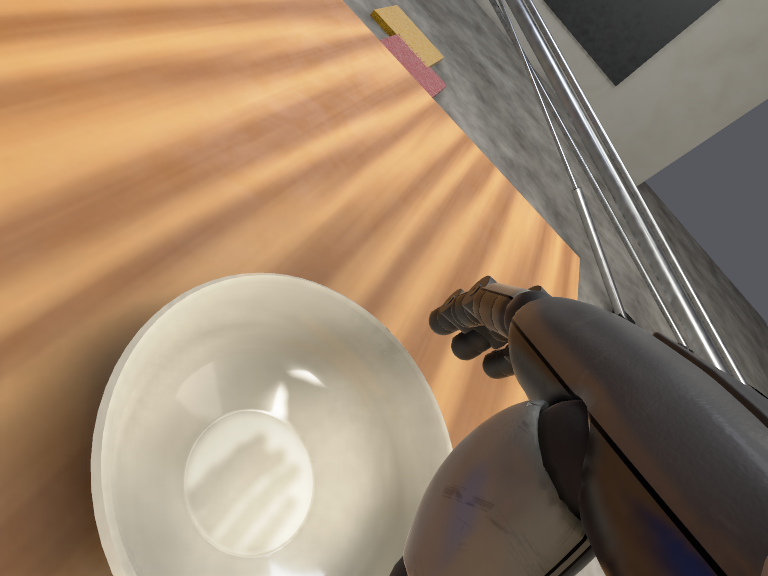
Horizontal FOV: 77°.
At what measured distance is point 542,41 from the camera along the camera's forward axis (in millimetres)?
3048

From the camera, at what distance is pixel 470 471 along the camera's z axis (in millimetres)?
76

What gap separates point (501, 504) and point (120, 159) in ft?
0.808

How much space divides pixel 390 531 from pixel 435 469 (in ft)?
0.101

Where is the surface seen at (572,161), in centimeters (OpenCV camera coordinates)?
(156.9, -105.3, 399.9)

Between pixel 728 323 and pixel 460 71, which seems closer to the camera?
pixel 460 71

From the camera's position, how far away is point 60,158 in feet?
0.723

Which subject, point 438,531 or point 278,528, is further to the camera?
point 278,528

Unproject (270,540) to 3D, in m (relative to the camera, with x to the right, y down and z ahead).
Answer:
(-0.044, 0.098, 0.186)

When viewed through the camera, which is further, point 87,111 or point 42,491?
point 87,111

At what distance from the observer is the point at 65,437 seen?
16.7 centimetres

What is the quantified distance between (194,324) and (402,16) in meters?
3.255

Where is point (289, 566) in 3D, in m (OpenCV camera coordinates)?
(-0.036, 0.106, 0.182)

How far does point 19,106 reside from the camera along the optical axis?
221 mm

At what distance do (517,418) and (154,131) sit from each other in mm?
262

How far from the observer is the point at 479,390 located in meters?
0.331

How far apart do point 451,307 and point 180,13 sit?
0.305 m

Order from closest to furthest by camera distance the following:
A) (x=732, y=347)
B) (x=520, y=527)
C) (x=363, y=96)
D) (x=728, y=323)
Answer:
(x=520, y=527)
(x=363, y=96)
(x=732, y=347)
(x=728, y=323)

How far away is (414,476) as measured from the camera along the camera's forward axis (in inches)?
8.13

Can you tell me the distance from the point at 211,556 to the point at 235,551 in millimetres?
10

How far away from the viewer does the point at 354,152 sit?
38.7 cm

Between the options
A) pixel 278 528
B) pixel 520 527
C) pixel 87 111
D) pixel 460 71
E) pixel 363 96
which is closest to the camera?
pixel 520 527

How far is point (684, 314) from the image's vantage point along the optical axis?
2601 millimetres
